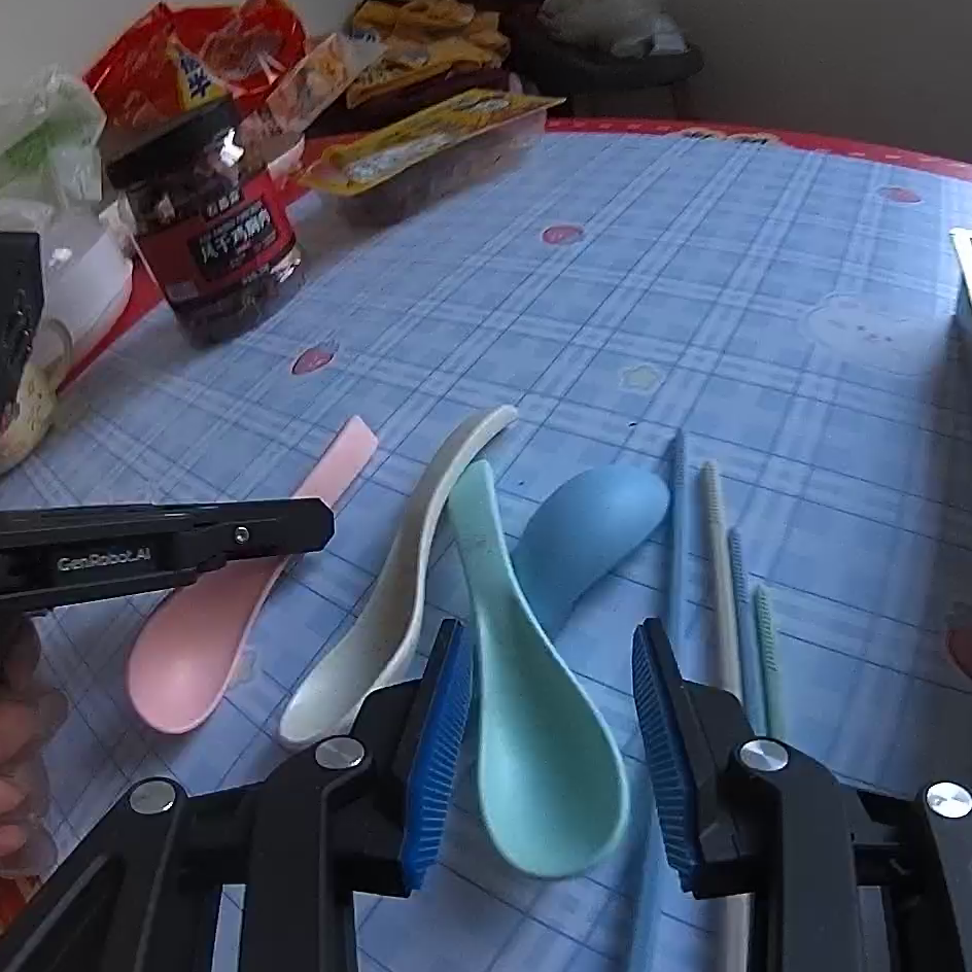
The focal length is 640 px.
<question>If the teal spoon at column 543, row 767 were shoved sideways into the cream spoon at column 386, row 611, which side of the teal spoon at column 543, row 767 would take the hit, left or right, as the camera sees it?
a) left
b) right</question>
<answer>a) left</answer>
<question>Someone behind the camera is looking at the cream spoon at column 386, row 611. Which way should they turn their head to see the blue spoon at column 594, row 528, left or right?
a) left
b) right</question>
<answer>b) right</answer>
